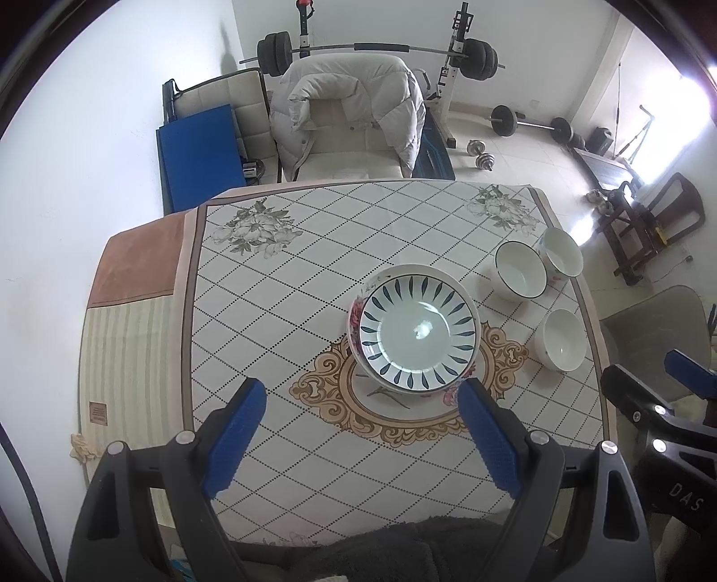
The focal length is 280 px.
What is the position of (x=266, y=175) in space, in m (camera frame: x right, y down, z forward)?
(-0.369, -0.512, 0.958)

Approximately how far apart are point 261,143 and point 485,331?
41.53 inches

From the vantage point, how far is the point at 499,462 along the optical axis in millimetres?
72

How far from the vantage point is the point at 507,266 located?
1.550 ft

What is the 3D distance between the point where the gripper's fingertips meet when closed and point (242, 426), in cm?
6.1

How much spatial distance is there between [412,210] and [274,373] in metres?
0.399

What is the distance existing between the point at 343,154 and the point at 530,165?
161.4cm

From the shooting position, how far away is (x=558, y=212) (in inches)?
58.11

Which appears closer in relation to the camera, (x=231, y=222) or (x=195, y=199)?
(x=231, y=222)

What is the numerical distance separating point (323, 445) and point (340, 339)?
168 millimetres

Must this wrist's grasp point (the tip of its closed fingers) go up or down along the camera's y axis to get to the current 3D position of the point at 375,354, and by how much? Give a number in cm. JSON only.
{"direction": "down", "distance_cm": 3.7}

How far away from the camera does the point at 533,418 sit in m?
0.381

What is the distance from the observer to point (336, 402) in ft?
1.295

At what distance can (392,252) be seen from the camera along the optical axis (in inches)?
19.17

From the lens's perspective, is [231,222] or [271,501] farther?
[231,222]

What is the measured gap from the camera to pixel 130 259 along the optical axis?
1.565ft

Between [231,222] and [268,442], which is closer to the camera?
[268,442]

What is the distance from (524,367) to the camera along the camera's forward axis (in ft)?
1.358

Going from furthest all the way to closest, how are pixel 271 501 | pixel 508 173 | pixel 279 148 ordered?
pixel 508 173 → pixel 279 148 → pixel 271 501

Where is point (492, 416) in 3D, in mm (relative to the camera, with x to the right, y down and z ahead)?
(48, 40, 86)

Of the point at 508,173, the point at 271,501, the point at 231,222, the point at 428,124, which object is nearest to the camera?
the point at 271,501

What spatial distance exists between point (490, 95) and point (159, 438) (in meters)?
2.867

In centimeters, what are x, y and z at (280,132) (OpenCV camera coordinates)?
(-30.2, -65.3, 86.2)

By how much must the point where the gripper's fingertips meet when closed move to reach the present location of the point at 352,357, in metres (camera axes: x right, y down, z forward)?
(-0.012, 0.047, 0.290)

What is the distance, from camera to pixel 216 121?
0.728 metres

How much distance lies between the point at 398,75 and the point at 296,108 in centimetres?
36.8

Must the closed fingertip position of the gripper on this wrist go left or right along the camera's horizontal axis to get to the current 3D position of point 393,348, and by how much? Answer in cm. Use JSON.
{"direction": "right", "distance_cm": 5.0}
